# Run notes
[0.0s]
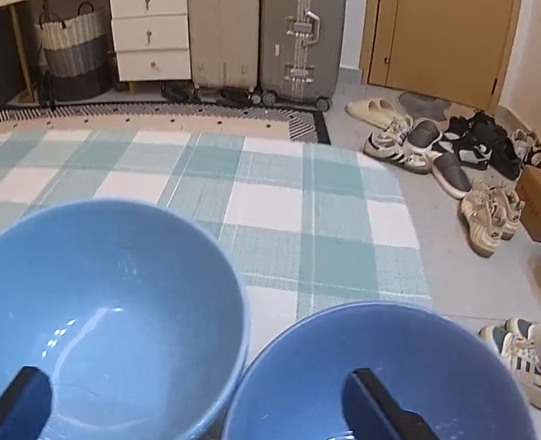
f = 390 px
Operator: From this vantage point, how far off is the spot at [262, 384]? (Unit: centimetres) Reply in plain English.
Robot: Roughly 18.9 cm from the viewpoint.
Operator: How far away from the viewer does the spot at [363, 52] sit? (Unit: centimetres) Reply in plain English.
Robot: It's about 224.6 cm away.
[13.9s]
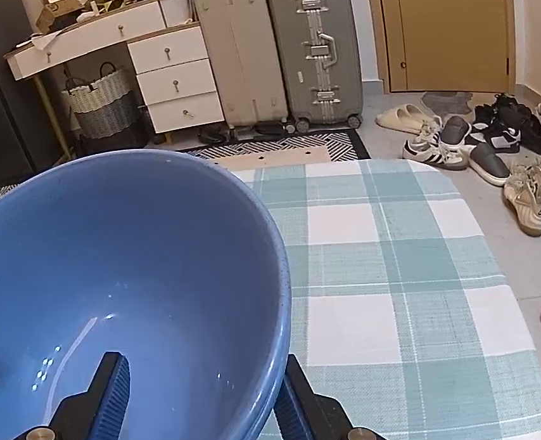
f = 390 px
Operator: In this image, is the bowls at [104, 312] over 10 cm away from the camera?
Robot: yes
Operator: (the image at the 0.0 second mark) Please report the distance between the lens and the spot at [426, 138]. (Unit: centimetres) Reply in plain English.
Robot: 169.2 cm.
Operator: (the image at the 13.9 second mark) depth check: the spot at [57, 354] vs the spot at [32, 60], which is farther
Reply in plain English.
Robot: The spot at [32, 60].
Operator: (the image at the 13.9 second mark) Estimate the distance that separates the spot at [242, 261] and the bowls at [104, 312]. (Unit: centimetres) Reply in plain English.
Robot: Roughly 9.1 cm.
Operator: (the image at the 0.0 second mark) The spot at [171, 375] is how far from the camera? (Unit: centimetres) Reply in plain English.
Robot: Depth: 24.2 cm.
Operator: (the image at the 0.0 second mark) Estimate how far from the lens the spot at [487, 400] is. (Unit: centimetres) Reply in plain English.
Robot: Its depth is about 20.5 cm.
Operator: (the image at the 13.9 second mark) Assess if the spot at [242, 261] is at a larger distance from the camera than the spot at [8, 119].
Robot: no
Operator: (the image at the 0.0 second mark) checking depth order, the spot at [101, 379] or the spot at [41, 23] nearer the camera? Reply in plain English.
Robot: The spot at [101, 379], by the look of it.
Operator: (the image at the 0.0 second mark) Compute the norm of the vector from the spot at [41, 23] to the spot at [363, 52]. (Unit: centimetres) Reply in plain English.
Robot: Looks like 186.5 cm.
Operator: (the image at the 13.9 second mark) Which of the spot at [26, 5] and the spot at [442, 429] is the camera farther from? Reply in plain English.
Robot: The spot at [26, 5].
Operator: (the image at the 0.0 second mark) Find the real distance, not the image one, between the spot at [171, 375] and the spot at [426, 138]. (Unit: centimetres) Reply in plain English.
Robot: Straight line: 173.1 cm.
